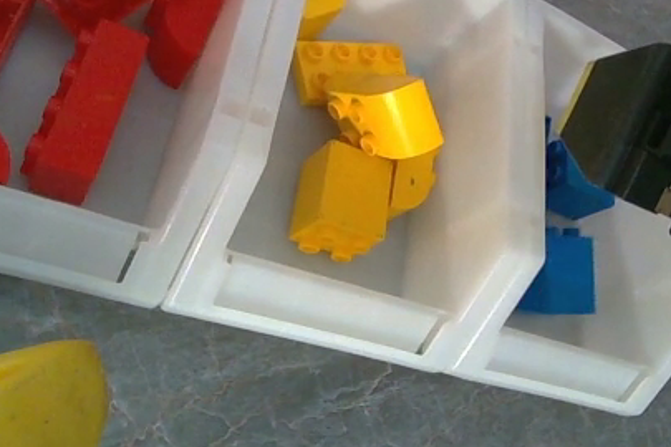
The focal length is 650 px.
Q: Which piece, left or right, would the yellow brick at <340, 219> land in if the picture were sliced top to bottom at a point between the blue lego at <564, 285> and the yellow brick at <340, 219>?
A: Left.
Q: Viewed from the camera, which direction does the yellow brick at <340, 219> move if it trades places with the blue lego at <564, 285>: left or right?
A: Right.
